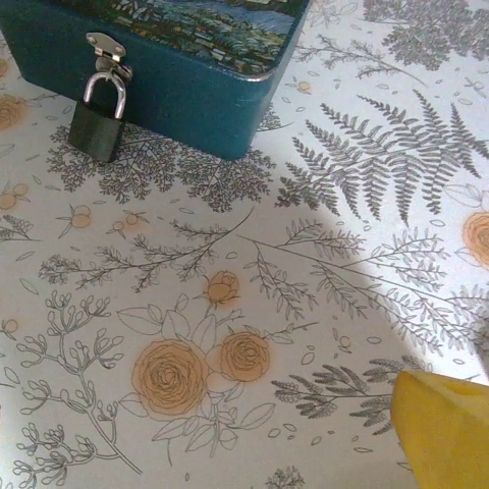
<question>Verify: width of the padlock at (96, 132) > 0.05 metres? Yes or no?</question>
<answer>No.</answer>
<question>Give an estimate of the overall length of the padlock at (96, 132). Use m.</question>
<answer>Around 0.050 metres.</answer>
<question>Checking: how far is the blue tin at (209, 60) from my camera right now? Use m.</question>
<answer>Around 0.191 metres.</answer>
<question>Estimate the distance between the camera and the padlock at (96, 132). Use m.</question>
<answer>Around 0.237 metres.</answer>
